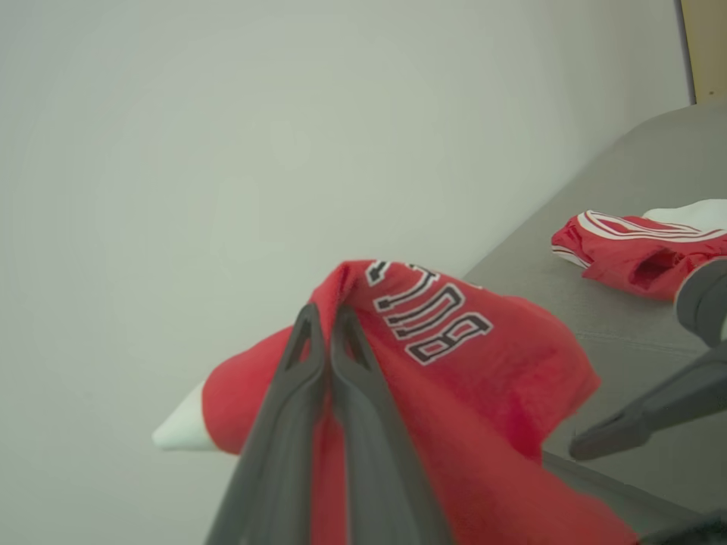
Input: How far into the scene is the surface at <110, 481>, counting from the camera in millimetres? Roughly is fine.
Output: 441 mm
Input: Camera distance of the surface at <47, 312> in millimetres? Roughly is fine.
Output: 392 mm
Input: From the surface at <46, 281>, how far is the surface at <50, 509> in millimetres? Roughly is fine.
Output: 275 mm
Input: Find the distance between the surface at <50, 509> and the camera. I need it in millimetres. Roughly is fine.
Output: 405 mm
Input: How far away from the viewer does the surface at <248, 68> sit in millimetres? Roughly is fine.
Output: 492 mm
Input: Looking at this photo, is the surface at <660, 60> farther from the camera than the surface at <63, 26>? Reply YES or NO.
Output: YES
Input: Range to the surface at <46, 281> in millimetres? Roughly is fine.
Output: 389 mm
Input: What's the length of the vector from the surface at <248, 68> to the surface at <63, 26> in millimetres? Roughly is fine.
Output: 216 mm
